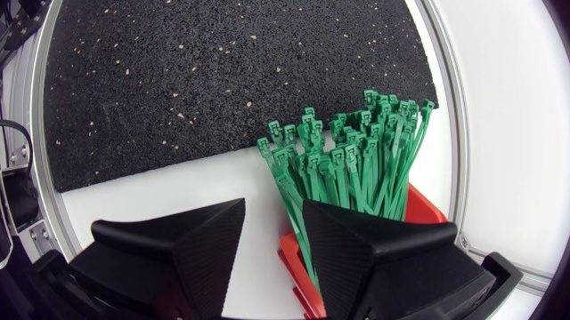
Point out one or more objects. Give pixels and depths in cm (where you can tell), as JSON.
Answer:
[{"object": "tightly bunched cable ties", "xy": [356, 155]}, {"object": "red box", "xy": [425, 207], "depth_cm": 14.9}]

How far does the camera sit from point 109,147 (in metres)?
0.148

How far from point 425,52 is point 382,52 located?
13.6 centimetres

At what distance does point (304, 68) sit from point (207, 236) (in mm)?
183

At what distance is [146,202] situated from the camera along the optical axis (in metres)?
0.169

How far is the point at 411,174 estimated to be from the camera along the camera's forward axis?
27.2 centimetres

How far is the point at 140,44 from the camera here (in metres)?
0.149

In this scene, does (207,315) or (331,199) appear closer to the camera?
(207,315)

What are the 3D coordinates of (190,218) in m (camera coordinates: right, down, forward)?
(-0.036, 0.029, 0.076)

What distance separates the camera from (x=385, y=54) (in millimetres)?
232

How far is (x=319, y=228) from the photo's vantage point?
0.332ft

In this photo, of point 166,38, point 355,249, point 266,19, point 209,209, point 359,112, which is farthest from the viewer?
point 266,19

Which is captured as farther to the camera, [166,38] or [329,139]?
[329,139]

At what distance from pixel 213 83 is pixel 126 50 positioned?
106 millimetres

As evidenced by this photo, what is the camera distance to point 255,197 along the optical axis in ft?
0.661

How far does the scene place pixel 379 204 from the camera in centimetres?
14.2

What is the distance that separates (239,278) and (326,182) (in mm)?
167

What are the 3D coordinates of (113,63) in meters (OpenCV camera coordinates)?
(-0.166, -0.088, 0.142)
